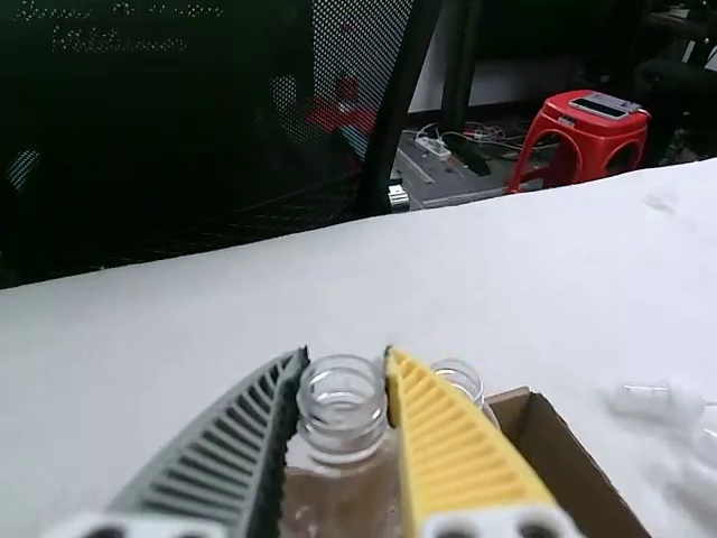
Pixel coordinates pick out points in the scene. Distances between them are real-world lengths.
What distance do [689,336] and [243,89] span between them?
0.443 m

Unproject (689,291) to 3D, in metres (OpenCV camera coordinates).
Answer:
(0.257, 0.017, 0.396)

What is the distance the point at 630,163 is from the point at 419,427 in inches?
67.83

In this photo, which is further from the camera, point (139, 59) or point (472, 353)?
point (139, 59)

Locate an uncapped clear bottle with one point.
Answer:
[343,408]

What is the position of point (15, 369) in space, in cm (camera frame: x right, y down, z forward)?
(-22.8, 6.6, 33.3)

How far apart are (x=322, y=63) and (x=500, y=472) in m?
0.503

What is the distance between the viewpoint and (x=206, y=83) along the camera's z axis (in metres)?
0.488

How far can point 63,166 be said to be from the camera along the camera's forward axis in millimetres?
507

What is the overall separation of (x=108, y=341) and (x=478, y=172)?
1950 millimetres

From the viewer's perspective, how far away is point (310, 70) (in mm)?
521

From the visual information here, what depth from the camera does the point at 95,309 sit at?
1.242 ft

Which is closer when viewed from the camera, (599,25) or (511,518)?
(511,518)

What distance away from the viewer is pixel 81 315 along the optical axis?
14.73 inches

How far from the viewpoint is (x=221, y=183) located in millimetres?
585

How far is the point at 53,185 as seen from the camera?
20.35 inches

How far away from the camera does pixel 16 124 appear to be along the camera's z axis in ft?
1.518

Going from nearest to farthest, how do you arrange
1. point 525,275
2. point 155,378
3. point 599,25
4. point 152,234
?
point 155,378 < point 525,275 < point 152,234 < point 599,25
